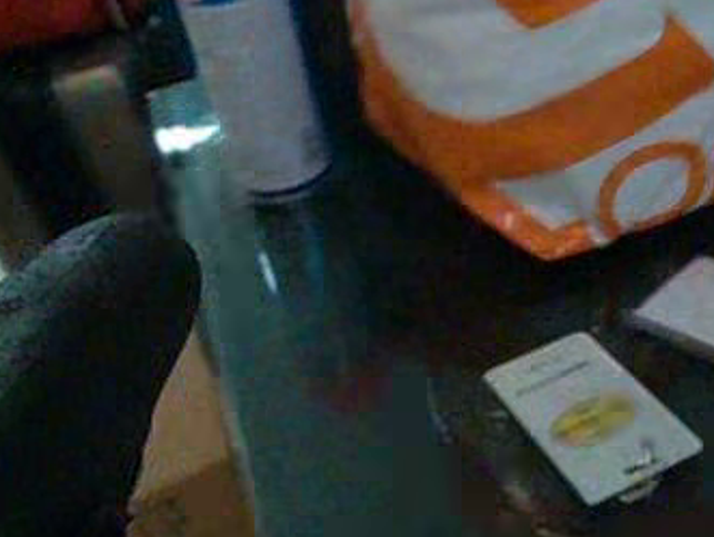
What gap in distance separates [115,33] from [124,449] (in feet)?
3.276

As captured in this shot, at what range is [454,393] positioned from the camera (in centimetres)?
38.3

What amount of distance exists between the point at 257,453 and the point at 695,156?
234 millimetres

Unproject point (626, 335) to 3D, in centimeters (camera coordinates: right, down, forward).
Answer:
(11.9, 2.9, 38.5)

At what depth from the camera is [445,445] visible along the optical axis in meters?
0.363

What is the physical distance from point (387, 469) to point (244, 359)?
10.3cm

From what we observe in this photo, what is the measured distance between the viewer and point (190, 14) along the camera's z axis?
17.63 inches

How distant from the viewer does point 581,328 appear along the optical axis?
39.4cm

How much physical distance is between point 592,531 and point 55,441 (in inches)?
11.06

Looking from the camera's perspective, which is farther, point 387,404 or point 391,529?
point 387,404

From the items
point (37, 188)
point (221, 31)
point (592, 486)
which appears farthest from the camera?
point (37, 188)

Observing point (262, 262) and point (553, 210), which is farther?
point (262, 262)

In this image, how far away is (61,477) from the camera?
73mm

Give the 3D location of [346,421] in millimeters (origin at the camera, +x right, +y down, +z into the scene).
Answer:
(-4, 66, 385)

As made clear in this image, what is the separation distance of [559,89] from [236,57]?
0.180 metres

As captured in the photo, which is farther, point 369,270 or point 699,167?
point 369,270

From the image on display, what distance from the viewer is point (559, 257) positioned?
410 mm

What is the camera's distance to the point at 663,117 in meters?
0.372

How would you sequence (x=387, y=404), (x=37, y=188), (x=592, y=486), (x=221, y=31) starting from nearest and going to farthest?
(x=592, y=486)
(x=387, y=404)
(x=221, y=31)
(x=37, y=188)

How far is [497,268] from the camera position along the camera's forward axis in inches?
17.22

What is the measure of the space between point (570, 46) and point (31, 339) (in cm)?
31.5

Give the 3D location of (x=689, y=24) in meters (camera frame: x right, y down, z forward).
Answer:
(0.137, -0.100, 0.349)

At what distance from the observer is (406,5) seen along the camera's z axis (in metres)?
0.364
